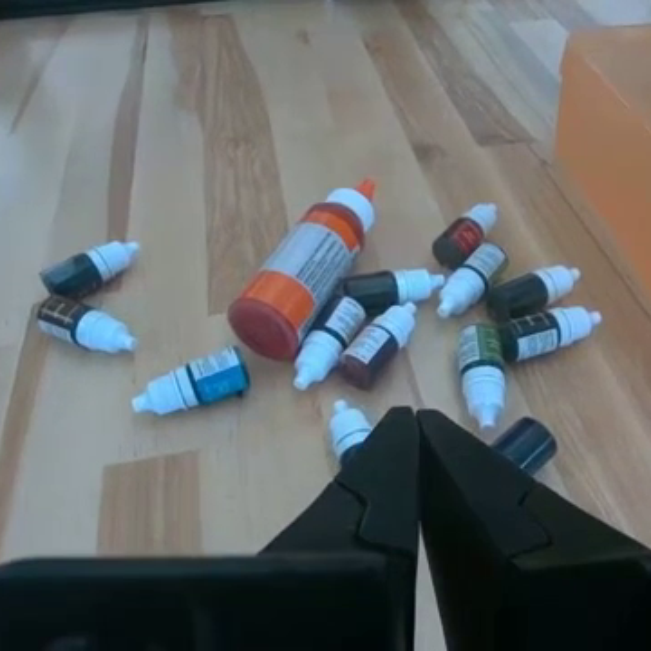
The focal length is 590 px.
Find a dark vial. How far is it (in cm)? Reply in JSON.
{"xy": [534, 290], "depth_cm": 27.5}
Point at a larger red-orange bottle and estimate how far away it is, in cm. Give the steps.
Location: (286, 295)
Opposite edges: (279, 245), (338, 282)
Span in the image = √((338 - 279)² + (282 - 245)²) = 70 px
True span ≈ 3.1 cm
Depth = focal length · true span / span in the image = 590 · 3.1 / 70 = 26.1 cm
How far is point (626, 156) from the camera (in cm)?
30.0
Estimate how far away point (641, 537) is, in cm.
21.4
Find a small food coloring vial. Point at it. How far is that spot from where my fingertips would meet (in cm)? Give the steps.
Where the fingertips would meet: pixel (414, 428), depth ≈ 10.9 cm
Small food coloring vial: pixel (214, 378), depth ≈ 24.4 cm
Forward = object depth - fingertip depth = 24.4 - 10.9 = 13.5 cm
Right of the fingertips ≈ -7.0 cm
Down from the fingertips ≈ 0.2 cm
Straight-line distance = √(forward² + right² + down²) = √(13.5² + (-7.0)² + 0.2²) = 15.2 cm
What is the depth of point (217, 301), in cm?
29.5
